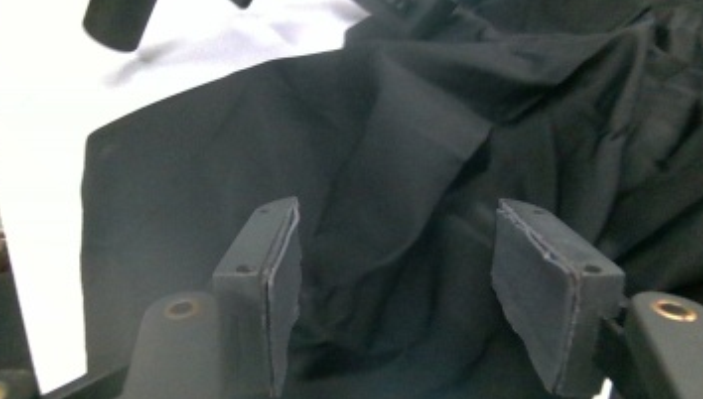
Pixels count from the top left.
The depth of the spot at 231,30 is 24 centimetres.
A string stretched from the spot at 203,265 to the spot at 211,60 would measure 12 centimetres.
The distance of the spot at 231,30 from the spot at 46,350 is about 17 centimetres.
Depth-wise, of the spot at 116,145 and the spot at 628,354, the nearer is the spot at 628,354.
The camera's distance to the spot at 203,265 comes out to 15 centimetres.
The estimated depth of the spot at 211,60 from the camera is 22 centimetres.
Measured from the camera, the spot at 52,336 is 15 centimetres away.
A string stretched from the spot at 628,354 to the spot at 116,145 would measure 19 centimetres.
